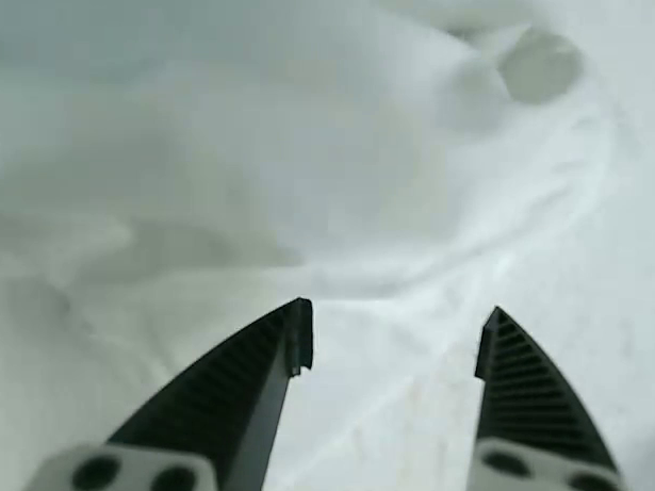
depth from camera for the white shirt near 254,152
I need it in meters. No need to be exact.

0.17m

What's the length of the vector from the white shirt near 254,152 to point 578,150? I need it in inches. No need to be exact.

4in

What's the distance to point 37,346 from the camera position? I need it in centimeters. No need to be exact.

19cm

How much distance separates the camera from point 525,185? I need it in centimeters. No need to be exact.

17cm

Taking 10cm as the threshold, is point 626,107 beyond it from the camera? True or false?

true

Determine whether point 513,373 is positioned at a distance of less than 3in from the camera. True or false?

false

